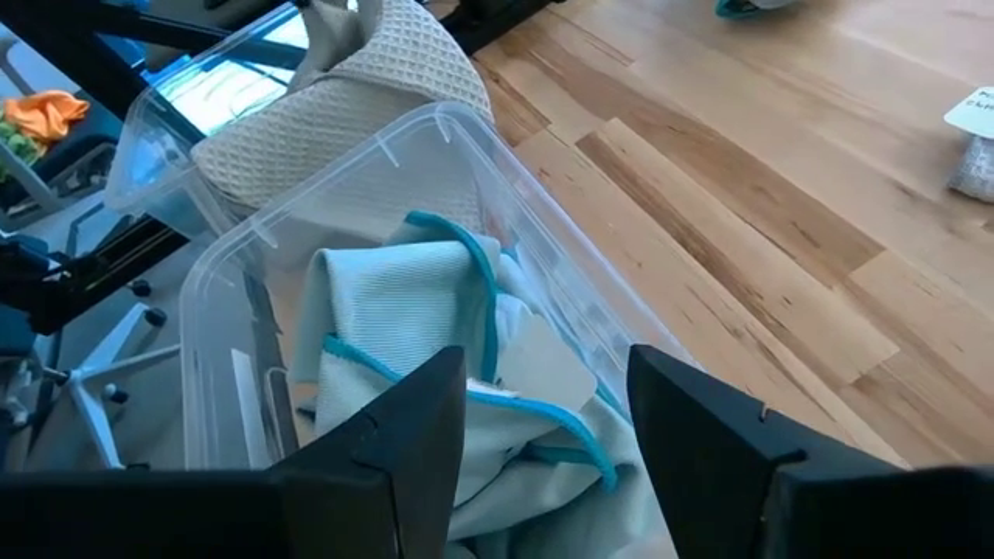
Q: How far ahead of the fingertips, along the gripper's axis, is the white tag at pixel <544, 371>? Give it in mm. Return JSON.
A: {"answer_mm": 99}
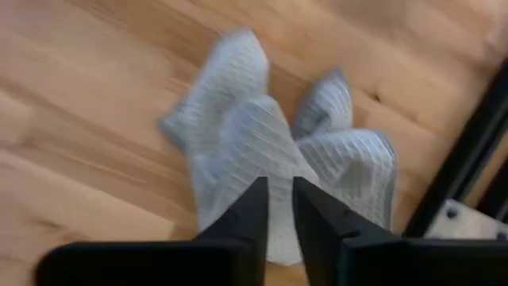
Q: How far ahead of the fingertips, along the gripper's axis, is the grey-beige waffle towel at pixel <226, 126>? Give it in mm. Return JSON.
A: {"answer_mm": 68}
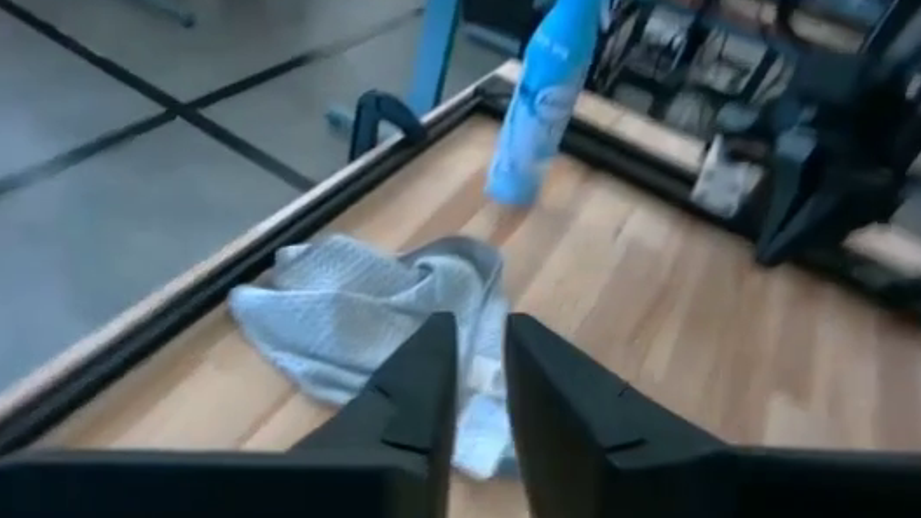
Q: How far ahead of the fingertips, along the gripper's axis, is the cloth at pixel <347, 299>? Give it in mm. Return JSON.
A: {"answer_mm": 278}
